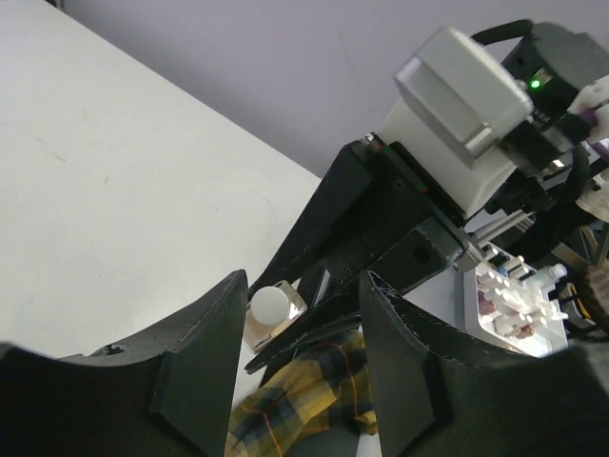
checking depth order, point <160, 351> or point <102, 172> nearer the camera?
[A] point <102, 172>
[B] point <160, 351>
B
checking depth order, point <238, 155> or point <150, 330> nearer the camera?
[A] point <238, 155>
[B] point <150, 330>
B
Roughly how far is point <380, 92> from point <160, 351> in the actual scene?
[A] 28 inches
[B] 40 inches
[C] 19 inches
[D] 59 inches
A
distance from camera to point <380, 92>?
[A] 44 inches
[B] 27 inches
B
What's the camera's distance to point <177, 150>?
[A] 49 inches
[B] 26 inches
B
